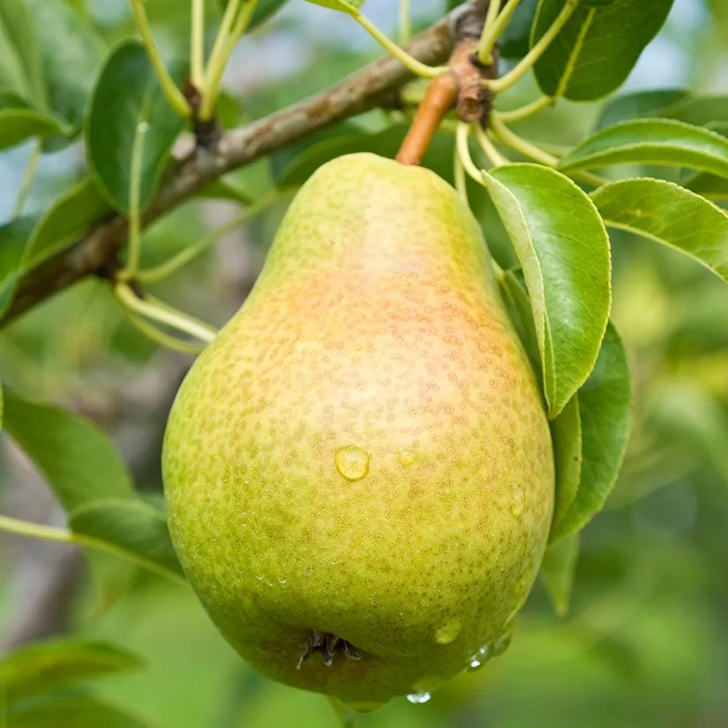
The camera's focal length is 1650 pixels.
> Figure out the length of the pear near (362, 445).
3.5 in, roughly.
> Can I get the width of the pear near (362, 445)?
Maybe 2.5 in.
> how wide would u say the pear stem near (429, 118) is
It measures about 0.2 in.
> I'd like the distance from the camera to the green leaf near (558, 270).
That's 10.7 in.
